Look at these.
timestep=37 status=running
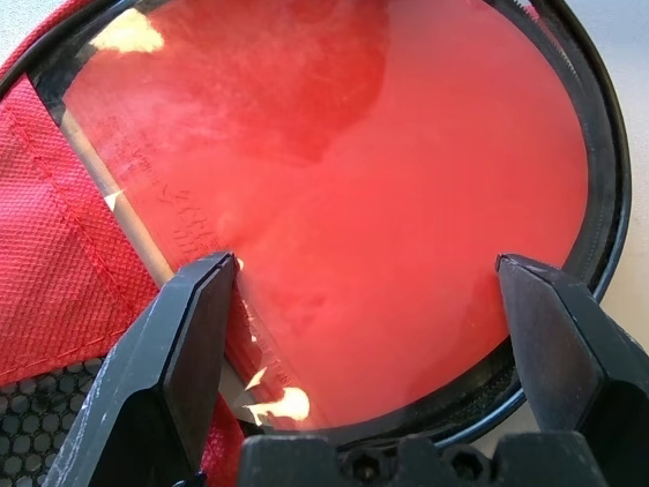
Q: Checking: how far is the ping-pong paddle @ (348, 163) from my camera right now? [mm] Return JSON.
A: {"estimate_mm": 126}
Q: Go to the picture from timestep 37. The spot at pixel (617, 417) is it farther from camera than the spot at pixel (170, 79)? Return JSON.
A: {"estimate": false}
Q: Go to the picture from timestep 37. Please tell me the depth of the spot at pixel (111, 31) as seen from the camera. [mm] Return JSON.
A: {"estimate_mm": 127}
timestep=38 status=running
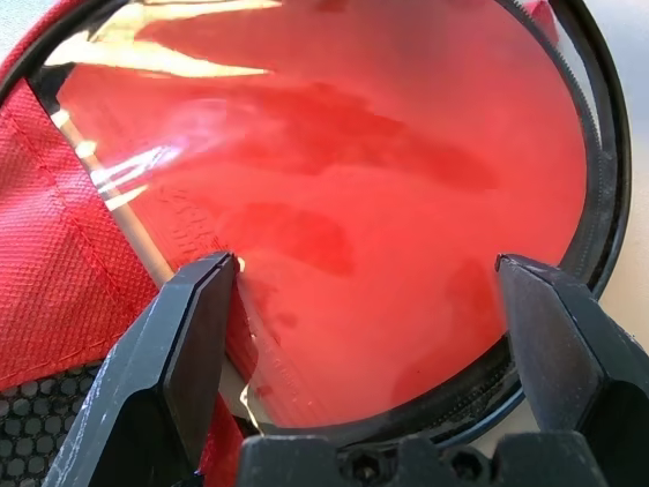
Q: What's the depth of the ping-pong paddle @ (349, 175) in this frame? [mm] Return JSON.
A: {"estimate_mm": 125}
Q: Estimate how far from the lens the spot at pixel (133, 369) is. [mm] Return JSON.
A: {"estimate_mm": 75}
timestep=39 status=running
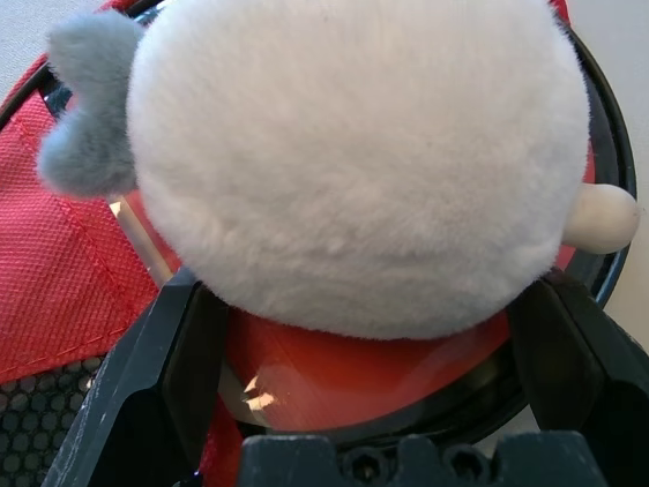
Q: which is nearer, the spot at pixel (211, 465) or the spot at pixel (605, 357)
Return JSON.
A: {"estimate": "spot at pixel (605, 357)"}
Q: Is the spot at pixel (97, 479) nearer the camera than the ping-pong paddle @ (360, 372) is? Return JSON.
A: {"estimate": true}
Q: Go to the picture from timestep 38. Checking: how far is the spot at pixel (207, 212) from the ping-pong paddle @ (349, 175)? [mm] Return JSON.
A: {"estimate_mm": 39}
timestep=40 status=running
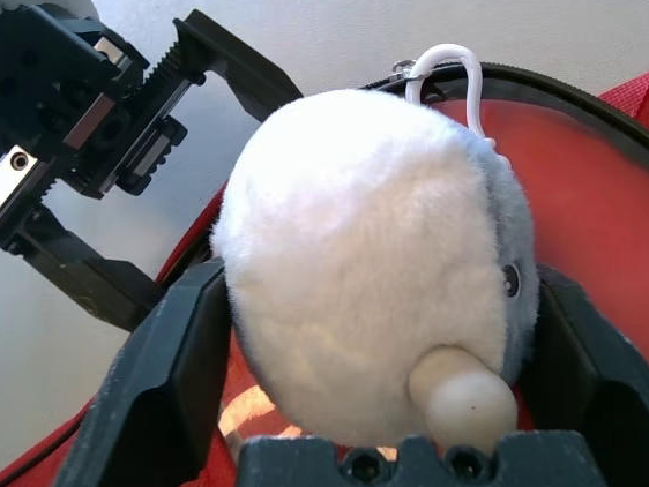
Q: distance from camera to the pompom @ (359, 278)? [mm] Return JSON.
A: {"estimate_mm": 87}
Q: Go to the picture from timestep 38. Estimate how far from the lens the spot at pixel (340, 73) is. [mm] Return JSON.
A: {"estimate_mm": 133}
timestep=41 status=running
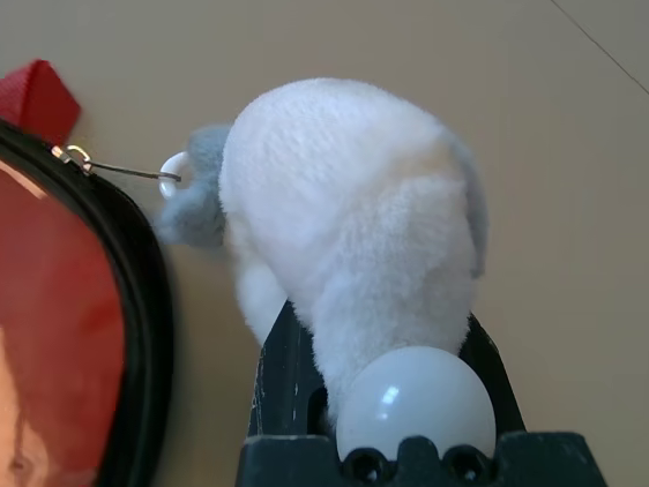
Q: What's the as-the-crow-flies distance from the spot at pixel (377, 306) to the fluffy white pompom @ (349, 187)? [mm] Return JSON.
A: {"estimate_mm": 22}
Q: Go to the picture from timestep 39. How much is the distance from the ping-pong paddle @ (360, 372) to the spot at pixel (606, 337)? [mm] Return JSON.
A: {"estimate_mm": 52}
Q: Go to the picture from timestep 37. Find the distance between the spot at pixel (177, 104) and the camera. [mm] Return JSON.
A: {"estimate_mm": 126}
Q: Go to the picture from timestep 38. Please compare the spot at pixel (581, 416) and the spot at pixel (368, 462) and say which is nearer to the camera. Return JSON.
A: {"estimate": "spot at pixel (368, 462)"}
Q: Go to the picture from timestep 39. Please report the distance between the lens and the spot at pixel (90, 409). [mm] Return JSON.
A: {"estimate_mm": 69}
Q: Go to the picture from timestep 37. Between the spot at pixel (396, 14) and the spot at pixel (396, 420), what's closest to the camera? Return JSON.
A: {"estimate": "spot at pixel (396, 420)"}
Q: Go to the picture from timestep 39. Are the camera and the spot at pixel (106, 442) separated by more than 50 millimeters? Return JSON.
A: {"estimate": true}
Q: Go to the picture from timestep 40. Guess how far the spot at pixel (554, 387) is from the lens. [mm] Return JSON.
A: {"estimate_mm": 89}
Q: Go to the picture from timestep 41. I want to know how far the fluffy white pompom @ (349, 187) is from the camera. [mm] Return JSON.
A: {"estimate_mm": 81}
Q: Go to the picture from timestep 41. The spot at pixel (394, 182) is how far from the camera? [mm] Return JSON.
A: {"estimate_mm": 80}
